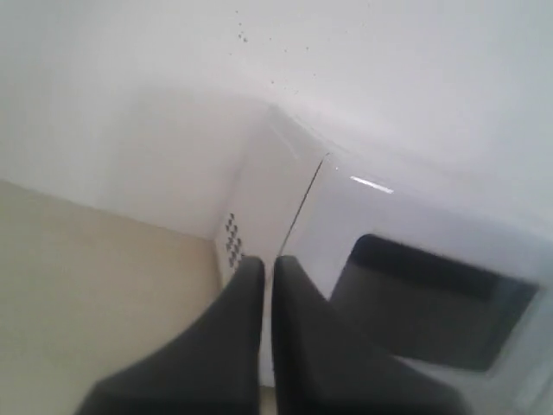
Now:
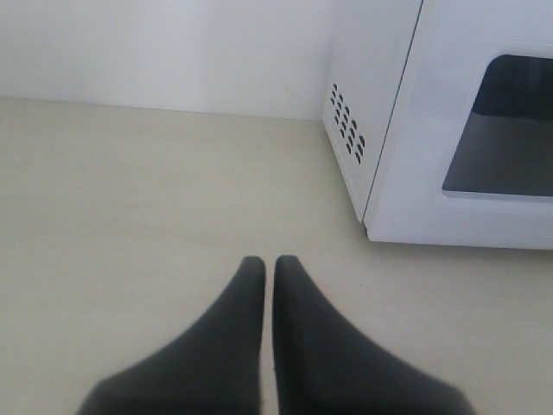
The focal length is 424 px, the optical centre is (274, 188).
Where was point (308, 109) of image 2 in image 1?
[203, 228]
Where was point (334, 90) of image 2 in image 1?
[231, 218]
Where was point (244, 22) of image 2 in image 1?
[160, 138]
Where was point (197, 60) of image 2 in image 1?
[104, 160]
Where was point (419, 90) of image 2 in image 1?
[302, 246]
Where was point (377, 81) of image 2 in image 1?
[269, 226]
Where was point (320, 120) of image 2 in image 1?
[211, 240]
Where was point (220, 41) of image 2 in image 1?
[133, 149]
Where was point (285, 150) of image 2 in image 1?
[172, 266]
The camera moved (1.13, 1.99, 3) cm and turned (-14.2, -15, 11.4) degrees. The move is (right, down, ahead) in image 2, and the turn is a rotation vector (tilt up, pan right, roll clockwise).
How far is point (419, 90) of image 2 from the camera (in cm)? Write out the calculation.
Match in image 1: (302, 246)
Lens distortion: small
Corrected for the turn = (302, 246) rotated by (14.2, 15, -11.4) degrees = (419, 122)
Shift in y = 122 - 90 = 32 px
Pixels from centre = 122 - 188 = -66 px
Depth = (focal length × move down - pixels from centre × move ahead) / shift = (424 × 1.99 - (-66) × 3) / 32 = (843.76 - (-198)) / 32 = 1041.76 / 32 = 32.6 cm
